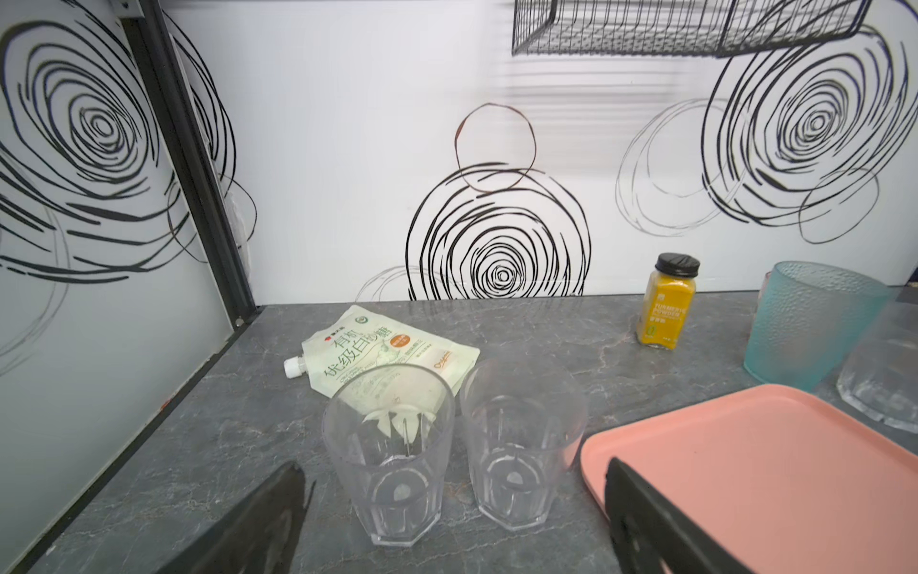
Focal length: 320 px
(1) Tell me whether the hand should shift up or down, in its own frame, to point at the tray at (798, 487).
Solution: down
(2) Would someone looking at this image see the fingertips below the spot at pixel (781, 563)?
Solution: no
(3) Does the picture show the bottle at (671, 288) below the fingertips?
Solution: no
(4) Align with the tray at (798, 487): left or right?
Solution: right
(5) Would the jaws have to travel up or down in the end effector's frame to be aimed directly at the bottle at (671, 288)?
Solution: down
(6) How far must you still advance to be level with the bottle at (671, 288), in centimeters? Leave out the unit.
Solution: 27.1
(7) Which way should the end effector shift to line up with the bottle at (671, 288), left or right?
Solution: right
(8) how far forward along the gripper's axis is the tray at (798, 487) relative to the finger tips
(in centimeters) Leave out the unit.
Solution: 9.6
